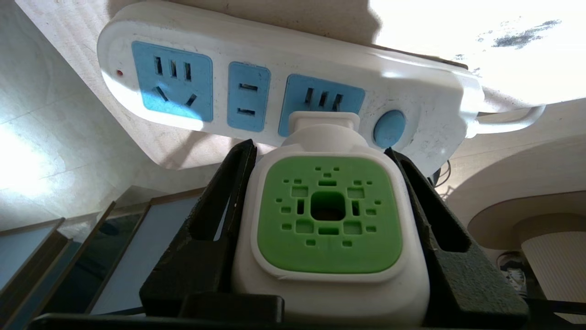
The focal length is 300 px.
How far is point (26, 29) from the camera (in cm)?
96.2
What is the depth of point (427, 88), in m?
0.134
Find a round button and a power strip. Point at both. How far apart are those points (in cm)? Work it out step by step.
Round button: at (389, 127), depth ≈ 14.4 cm
Power strip: at (212, 72), depth ≈ 13.6 cm
Gap across the image ≈ 8.8 cm
Depth gap = 14.4 - 13.6 = 0.8 cm
Distance = √(gap across the image² + depth gap²) = √(8.8² + 0.8²) = 8.8 cm
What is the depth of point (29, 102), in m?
1.224
